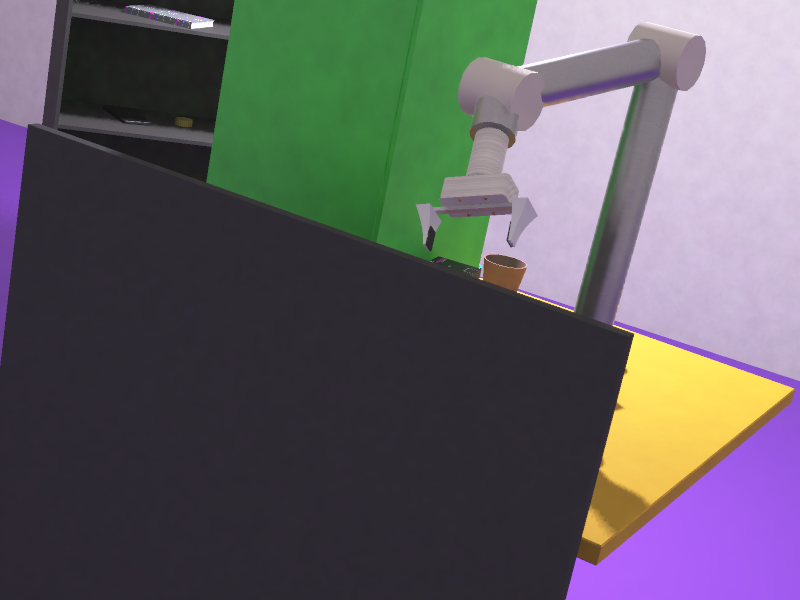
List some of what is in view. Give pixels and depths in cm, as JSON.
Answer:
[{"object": "cup", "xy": [504, 271], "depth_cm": 267.3}]

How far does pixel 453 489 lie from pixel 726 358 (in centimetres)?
364.5

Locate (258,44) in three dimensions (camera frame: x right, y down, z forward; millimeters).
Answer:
(-216, -390, 2121)

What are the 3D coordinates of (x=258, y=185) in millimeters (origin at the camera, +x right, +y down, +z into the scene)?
(-219, -178, 2157)

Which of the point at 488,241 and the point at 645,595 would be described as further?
the point at 488,241

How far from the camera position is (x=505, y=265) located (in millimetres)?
2751

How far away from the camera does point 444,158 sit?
208.8cm

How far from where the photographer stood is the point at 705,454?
2.164 m

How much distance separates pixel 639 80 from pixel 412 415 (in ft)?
1.849

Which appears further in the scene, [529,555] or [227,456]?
[227,456]

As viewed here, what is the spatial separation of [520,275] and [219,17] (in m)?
1.269

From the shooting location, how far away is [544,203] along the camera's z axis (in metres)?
5.409

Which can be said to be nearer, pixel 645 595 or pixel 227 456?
pixel 227 456

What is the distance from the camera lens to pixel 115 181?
6.292 feet

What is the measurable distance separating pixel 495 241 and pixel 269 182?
3.441 m

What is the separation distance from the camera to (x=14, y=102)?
6.512 meters

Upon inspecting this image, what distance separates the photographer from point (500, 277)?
2.680m

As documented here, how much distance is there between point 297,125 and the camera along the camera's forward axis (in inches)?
82.33
